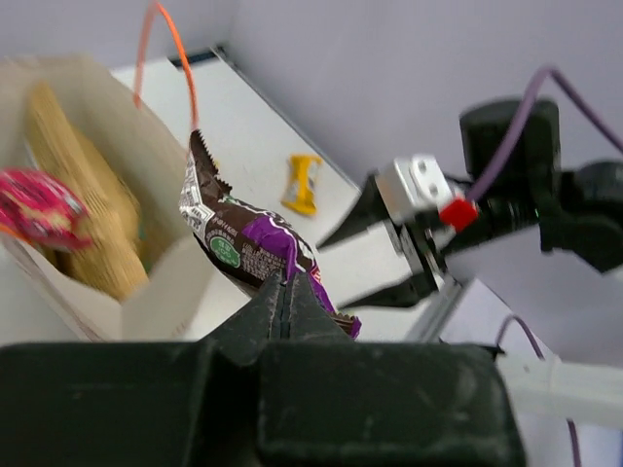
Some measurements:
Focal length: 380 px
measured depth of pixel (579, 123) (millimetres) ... 529
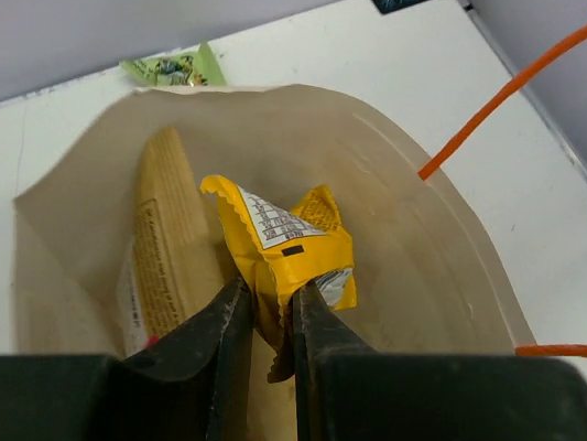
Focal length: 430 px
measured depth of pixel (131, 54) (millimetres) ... 452
